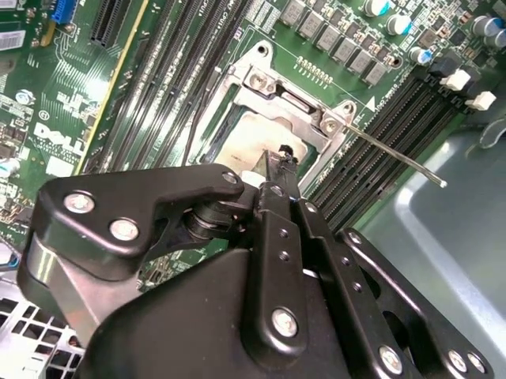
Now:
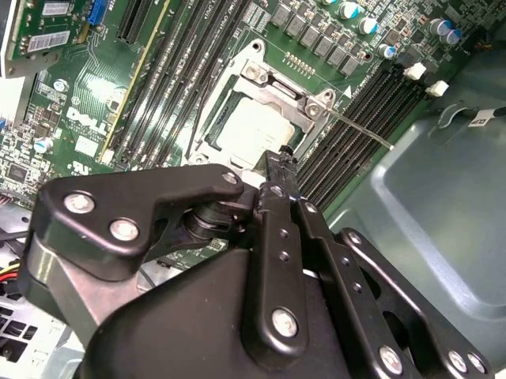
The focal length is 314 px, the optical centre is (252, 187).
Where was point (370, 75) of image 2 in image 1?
[398, 84]
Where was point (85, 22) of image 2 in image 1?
[48, 20]
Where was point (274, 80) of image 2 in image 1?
[284, 91]
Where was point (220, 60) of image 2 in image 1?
[217, 67]
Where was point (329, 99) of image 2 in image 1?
[348, 112]
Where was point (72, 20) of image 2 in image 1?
[26, 16]
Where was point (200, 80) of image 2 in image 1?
[194, 91]
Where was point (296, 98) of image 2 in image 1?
[309, 112]
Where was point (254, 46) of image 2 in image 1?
[260, 49]
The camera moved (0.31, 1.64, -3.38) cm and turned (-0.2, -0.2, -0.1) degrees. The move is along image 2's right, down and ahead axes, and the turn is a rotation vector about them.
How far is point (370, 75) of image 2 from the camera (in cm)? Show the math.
Same point in image 1: (398, 84)
Lens distortion: small
Corrected for the turn = (398, 84) rotated by (0.2, 0.2, 0.1) degrees = (400, 83)
Disparity in x = 400 - 370 = 30 px
Pixels from centre = 400 - 252 = 148 px
Depth = (focal length · move right - pixels from centre · move ahead) / disparity = (314 · 0.31 - 148 · (-3.38)) / 30 = (97.34 - (-500.24)) / 30 = 597.58 / 30 = 19.9 cm
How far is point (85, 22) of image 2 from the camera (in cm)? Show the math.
Same point in image 1: (48, 20)
Lens distortion: small
Corrected for the turn = (48, 20) rotated by (0.2, 0.2, 0.1) degrees = (49, 19)
Disparity in x = 49 - 85 = -36 px
Pixels from centre = 49 - 252 = -203 px
Depth = (focal length · move right - pixels from centre · move ahead) / disparity = (314 · 0.31 - (-203) · (-3.38)) / (-36) = (97.34 - 686.14) / (-36) = -588.8 / (-36) = 16.4 cm
